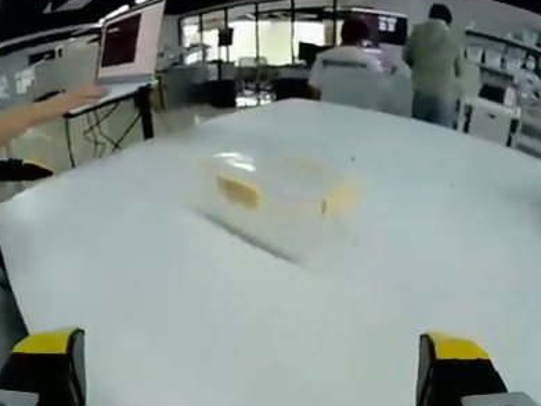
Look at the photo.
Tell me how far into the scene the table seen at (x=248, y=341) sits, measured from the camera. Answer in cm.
about 21.9 cm
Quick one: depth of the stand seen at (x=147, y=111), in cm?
about 88.8 cm
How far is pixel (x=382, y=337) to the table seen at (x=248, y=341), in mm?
about 114 mm
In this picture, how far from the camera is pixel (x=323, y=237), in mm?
about 348 mm
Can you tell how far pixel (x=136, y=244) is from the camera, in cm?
about 32.8 cm
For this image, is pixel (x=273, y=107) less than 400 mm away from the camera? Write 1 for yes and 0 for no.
0
